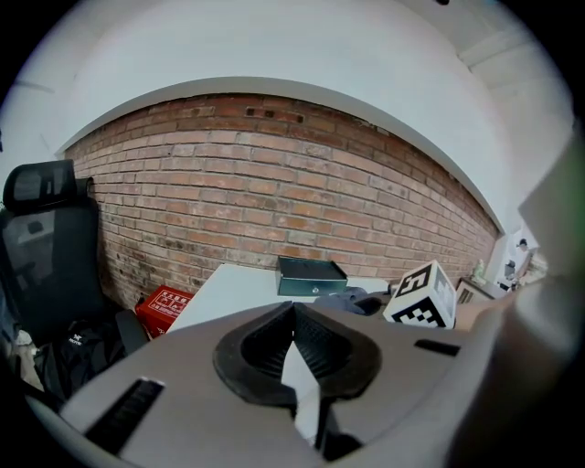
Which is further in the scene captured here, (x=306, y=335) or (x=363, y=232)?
(x=363, y=232)

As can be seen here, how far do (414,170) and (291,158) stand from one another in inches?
24.18

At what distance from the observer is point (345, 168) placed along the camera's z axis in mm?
503

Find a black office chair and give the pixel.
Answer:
(41,246)

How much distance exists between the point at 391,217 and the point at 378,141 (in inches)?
13.78

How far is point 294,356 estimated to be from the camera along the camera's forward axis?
0.792 ft

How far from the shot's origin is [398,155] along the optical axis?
0.498m

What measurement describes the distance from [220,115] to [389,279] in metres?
1.126

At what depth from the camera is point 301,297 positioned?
44.1 centimetres

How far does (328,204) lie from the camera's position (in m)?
0.533

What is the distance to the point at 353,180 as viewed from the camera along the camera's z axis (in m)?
0.516

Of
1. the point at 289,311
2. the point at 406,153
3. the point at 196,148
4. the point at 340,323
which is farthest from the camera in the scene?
the point at 406,153

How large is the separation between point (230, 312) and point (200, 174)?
510 millimetres

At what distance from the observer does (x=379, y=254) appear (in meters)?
0.610

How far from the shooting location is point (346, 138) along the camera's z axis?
47.1 centimetres

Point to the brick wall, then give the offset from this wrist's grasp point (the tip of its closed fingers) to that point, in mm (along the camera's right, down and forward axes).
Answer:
[273, 182], offset (-80, -248, 388)

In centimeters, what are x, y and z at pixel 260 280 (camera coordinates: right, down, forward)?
(-12.4, 17.4, 49.8)

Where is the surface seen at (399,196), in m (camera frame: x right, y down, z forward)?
(0.507, -0.176, 0.548)

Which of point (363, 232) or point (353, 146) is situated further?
point (363, 232)
